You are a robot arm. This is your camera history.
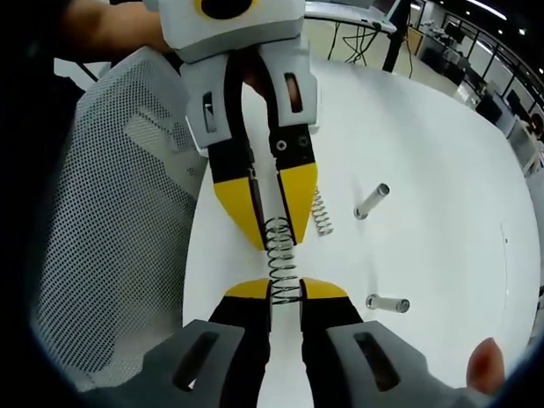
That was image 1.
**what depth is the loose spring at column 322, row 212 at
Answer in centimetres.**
19.2 cm

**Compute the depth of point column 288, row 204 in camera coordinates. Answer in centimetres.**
10.2 cm

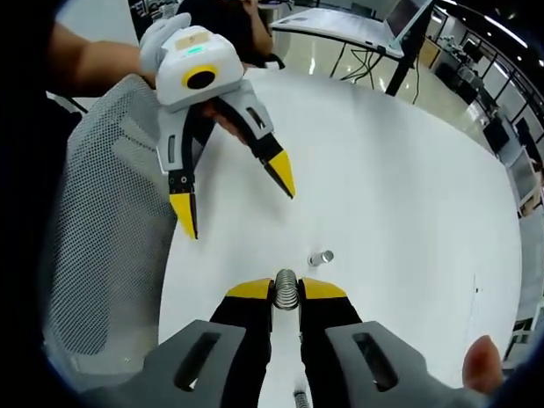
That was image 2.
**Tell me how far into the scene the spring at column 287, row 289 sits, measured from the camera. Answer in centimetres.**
11.0 cm

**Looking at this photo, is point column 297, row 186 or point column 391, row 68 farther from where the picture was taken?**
point column 391, row 68

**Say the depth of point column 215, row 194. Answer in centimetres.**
24.8 cm

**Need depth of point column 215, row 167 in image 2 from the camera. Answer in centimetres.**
26.5 cm

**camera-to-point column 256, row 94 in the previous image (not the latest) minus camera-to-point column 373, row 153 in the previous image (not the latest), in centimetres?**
6.5 cm

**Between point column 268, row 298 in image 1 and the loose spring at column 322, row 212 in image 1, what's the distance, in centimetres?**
12.4 cm

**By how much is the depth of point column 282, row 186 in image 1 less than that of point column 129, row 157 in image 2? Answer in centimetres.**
8.8 cm

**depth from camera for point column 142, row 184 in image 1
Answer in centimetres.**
18.0 cm

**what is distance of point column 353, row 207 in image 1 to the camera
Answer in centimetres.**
19.4 cm

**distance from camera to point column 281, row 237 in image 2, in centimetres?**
22.7 cm

